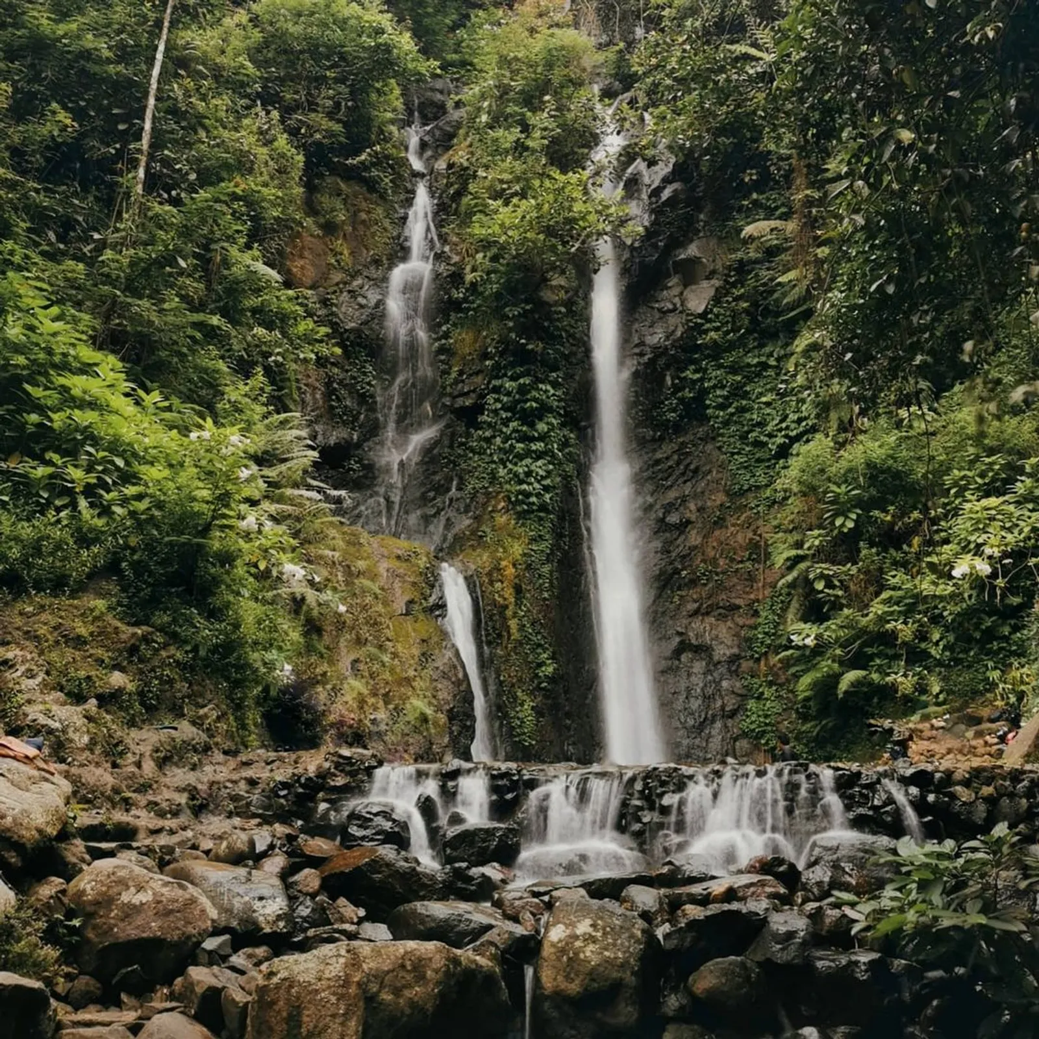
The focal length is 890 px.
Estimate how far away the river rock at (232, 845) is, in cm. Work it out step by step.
Edge pixels: (208, 853), (256, 853)
Physical size ≈ 34.6 cm
Size in pixels = 256 − 208 = 48 px
Depth = focal length × physical size / size in pixels = 890 × 34.6 / 48 = 641.5 cm
